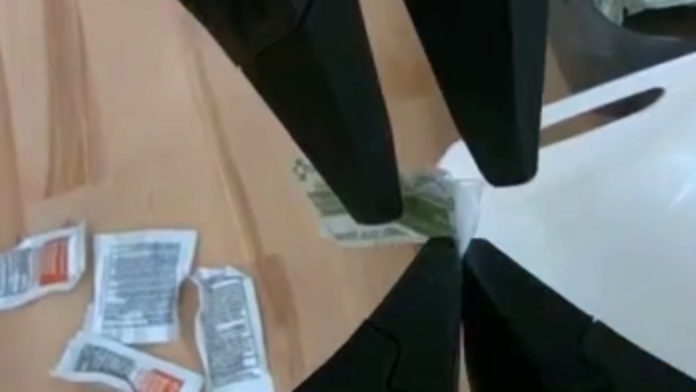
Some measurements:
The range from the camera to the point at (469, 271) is 9.2 cm.
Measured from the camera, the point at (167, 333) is 29.5 cm away.
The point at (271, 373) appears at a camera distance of 28.3 cm.
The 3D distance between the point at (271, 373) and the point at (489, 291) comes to 21.4 cm.
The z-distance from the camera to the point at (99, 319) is 30.1 cm.
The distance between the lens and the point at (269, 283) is 29.5 cm.
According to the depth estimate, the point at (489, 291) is 8.4 cm from the camera.
